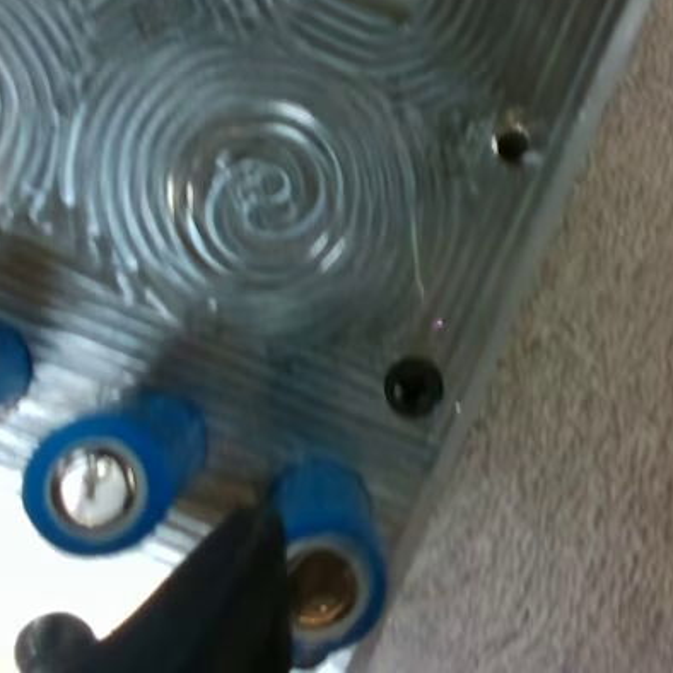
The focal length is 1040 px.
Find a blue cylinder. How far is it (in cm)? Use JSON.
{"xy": [106, 475], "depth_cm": 13.2}
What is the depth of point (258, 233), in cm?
18.3
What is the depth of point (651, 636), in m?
0.247
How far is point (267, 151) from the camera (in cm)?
18.4
